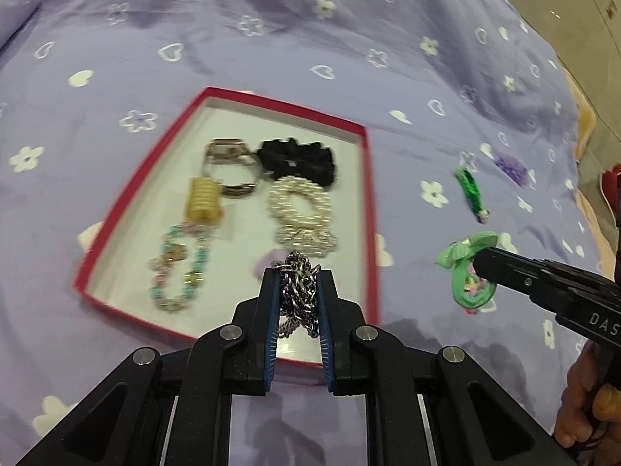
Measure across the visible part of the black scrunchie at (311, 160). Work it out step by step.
Actual size ≈ 8.4 cm
Edge pixels: (256, 154), (334, 166)
Size in the image = √((334 − 256)² + (166 − 154)²) = 79 px
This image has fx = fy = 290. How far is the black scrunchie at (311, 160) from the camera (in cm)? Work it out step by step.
Distance from the camera = focal length × actual size / size in the image = 290 × 8.4 / 79 = 30.8 cm
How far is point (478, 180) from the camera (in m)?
0.398
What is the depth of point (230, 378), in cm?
6.6
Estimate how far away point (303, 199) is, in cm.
28.0
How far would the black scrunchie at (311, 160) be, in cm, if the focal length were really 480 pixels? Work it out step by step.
Distance from the camera = focal length × actual size / size in the image = 480 × 8.4 / 79 = 51.0 cm
